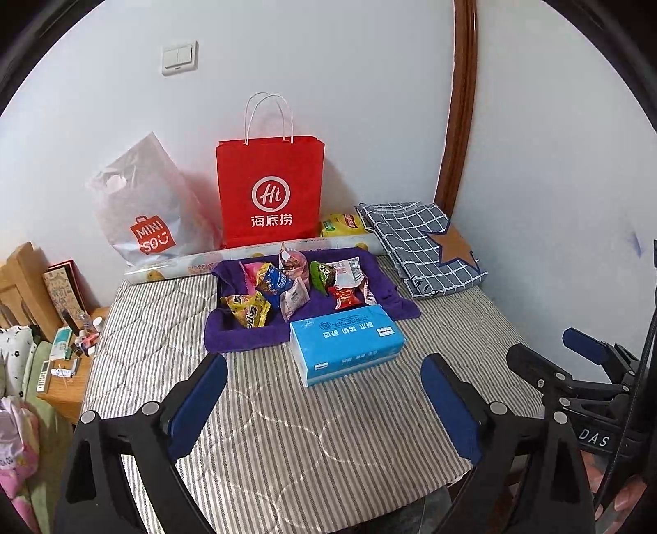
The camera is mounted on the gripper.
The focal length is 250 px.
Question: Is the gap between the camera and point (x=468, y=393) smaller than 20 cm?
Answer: Yep.

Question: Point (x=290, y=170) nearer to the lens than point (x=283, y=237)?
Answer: Yep.

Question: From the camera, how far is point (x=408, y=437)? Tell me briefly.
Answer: Looks like 29.1 cm.

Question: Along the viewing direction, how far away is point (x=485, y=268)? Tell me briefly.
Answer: About 66.6 cm.

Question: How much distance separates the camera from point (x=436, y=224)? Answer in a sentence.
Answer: The camera is 66.3 cm from point (x=436, y=224).

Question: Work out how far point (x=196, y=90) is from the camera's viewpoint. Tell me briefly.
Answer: Somewhere near 40.4 cm.

